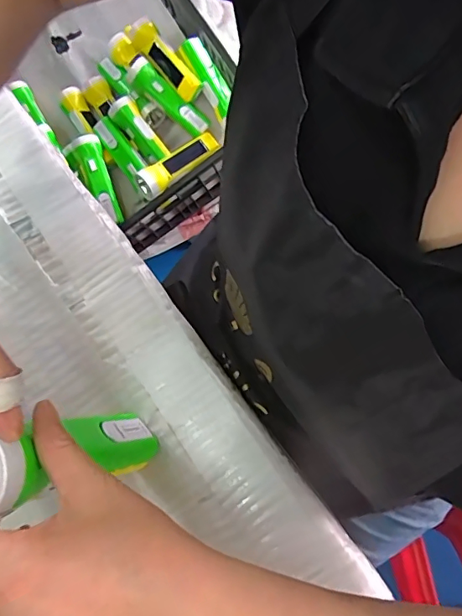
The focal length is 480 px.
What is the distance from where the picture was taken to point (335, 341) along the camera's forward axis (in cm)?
22.8

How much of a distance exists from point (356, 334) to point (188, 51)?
0.820 meters

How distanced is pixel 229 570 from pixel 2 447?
0.386ft

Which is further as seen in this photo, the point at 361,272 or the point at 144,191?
the point at 144,191

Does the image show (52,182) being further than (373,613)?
Yes

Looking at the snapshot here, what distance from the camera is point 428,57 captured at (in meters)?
0.159

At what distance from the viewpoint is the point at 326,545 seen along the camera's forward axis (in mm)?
352

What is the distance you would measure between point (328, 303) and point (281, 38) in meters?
0.123

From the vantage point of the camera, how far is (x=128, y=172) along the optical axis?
0.915 metres

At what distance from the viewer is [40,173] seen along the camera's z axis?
0.454 meters

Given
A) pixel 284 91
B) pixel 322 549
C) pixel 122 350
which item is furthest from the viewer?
pixel 122 350

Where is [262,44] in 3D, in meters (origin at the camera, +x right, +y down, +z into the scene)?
(0.015, -0.128, 0.235)

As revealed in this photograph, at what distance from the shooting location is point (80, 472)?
23.2cm

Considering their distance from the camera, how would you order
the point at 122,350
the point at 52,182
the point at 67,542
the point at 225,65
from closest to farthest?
the point at 67,542
the point at 122,350
the point at 52,182
the point at 225,65

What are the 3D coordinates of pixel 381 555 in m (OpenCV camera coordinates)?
(0.166, 0.274, 0.532)

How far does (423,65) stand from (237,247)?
0.136 m

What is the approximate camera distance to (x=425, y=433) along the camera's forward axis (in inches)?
8.48

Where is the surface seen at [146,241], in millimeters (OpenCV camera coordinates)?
(-162, -127, 924)

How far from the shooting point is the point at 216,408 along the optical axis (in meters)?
0.383

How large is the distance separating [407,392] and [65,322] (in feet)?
0.967

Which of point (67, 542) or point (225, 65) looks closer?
point (67, 542)

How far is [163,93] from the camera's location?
2.843 ft

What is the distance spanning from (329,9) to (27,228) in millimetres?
332
